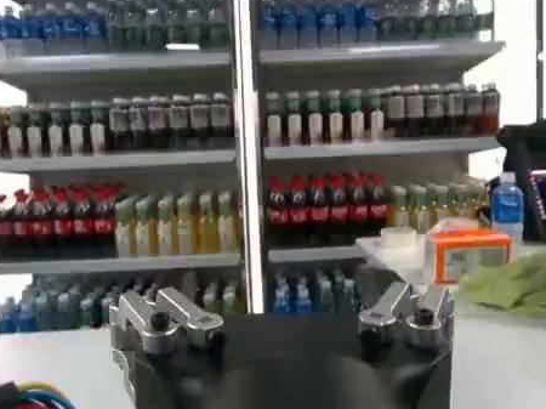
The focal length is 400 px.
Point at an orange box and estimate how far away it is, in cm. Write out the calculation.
Position in the image: (462, 250)
Opposite edges: (425, 259), (509, 253)
Size in pixels = √((509 - 425)² + (259 - 253)²) = 84 px
True size ≈ 16.0 cm
Distance = focal length × true size / size in pixels = 400 × 16.0 / 84 = 76.2 cm
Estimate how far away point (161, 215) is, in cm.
140.3
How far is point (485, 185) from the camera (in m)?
1.394
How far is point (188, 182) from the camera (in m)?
1.717
